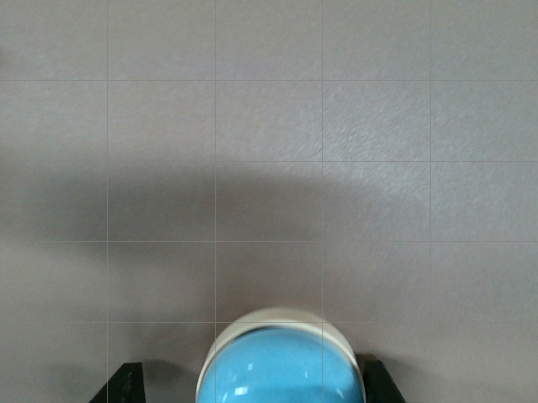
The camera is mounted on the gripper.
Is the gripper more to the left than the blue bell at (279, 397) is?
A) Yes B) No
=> A
